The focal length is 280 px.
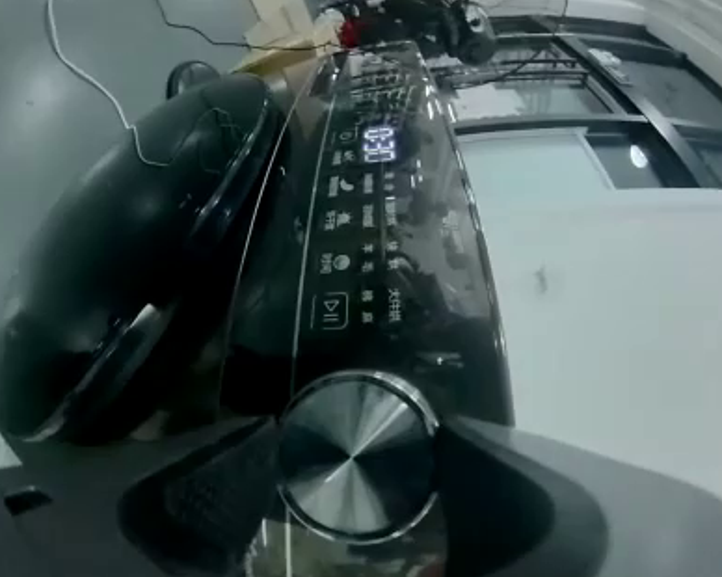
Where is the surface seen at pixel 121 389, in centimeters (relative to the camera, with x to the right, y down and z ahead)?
(-14.7, 6.3, 13.7)

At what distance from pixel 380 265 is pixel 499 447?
0.096 meters

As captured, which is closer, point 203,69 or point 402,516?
point 402,516

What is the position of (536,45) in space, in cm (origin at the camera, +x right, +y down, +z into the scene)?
(184.7, -255.1, 209.9)

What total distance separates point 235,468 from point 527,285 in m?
0.990

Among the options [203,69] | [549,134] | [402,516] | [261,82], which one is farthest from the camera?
[549,134]

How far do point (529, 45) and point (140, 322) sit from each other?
377.7 centimetres

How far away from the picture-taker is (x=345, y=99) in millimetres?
225

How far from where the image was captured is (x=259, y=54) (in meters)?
1.005

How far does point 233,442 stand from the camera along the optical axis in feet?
0.226

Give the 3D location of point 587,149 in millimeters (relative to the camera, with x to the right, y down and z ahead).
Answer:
(1484, -909, 1437)

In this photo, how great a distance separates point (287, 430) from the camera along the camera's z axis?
0.336ft

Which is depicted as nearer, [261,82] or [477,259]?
[477,259]

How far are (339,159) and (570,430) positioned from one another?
2.965 ft

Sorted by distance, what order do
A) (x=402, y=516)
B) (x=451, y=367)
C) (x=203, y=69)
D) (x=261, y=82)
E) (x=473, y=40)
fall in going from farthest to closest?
(x=203, y=69)
(x=473, y=40)
(x=261, y=82)
(x=451, y=367)
(x=402, y=516)

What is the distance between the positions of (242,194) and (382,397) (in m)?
0.157

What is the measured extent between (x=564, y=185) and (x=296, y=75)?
1.662m

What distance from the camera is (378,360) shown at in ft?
0.392

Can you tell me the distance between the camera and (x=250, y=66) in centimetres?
95.4

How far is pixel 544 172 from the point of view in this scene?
143.2cm

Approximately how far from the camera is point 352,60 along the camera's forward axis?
0.289 meters

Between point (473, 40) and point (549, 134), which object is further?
point (549, 134)

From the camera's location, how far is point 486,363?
0.109 metres
